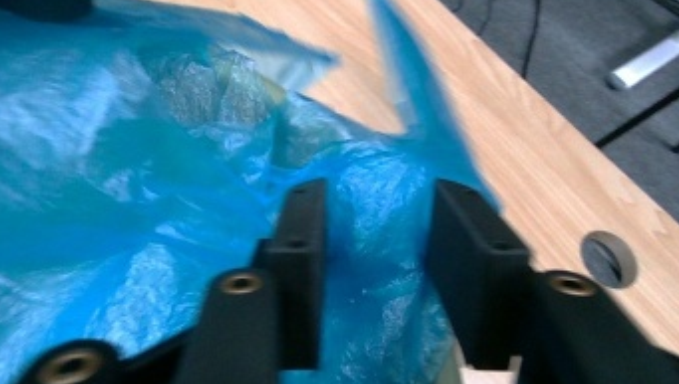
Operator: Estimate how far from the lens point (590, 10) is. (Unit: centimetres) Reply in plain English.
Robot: From the lens, point (590, 10) is about 151.8 cm away.
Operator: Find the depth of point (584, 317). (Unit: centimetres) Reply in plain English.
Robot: From the viewpoint of this photo, point (584, 317) is 6.0 cm away.
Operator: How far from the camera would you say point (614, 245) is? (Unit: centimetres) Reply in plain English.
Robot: The distance between the lens and point (614, 245) is 36.2 cm.
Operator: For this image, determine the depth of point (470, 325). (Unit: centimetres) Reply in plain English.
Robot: Measured from the camera, point (470, 325) is 7.8 cm away.
